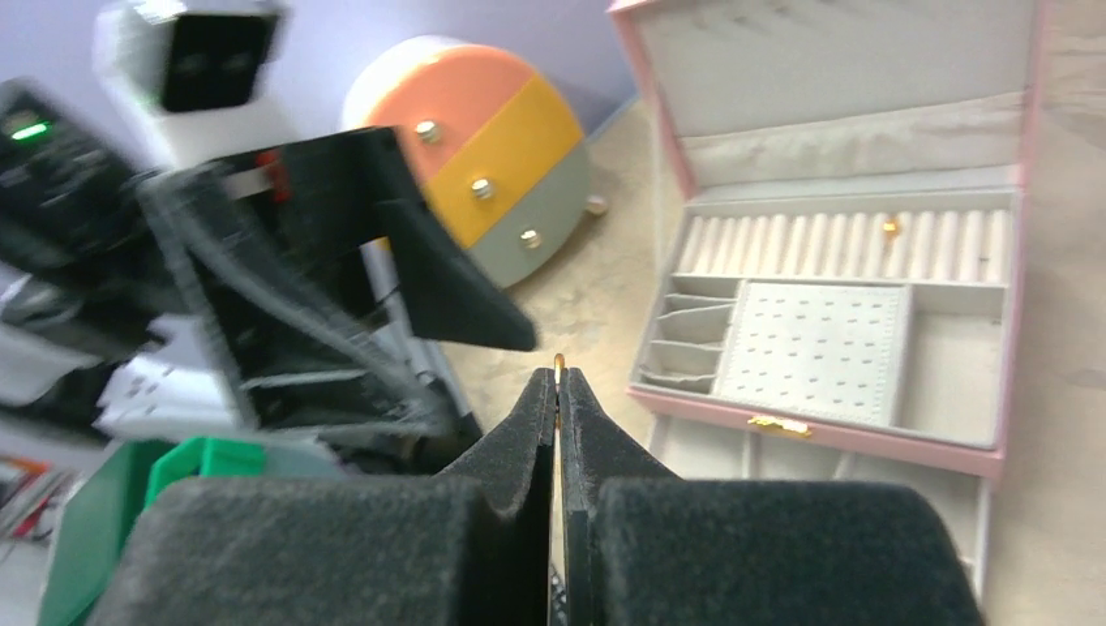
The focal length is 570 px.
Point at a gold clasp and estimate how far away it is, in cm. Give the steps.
Position in the image: (789, 427)
Edges: (751, 419), (812, 432)
Span in the image = √((812 − 751)² + (432 − 419)²) = 62 px
Real span ≈ 3.7 cm
Depth = focal length × real span ÷ span in the image = 570 × 3.7 ÷ 62 = 34.0 cm
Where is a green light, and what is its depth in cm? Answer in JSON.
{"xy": [33, 131], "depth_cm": 21.0}
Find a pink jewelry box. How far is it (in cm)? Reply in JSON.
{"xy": [847, 107], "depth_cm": 37.0}
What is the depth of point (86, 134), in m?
0.226
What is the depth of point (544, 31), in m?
0.672
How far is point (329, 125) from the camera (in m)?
0.626
